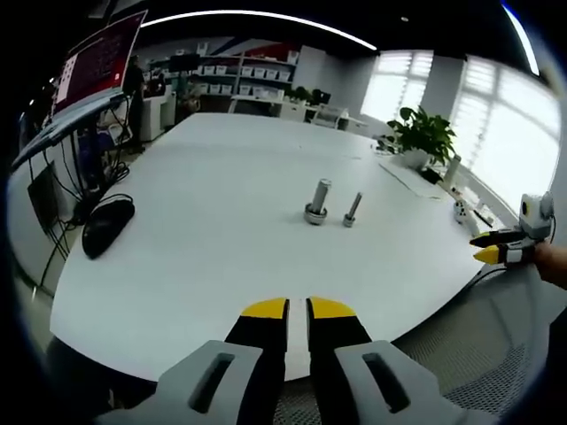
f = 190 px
Between point x=148, y=221 and point x=385, y=207, which is at greater depth? Reply in plain English.
The farther one is point x=385, y=207.
Is point x=232, y=353 nearer the camera than point x=340, y=93, or is it the reverse? Reply in plain English.
Point x=232, y=353, it seems.
Does point x=383, y=78 sit beyond the 2 m mark from the camera?
Yes
Is point x=227, y=154 at a shallower depth than point x=251, y=185?
No
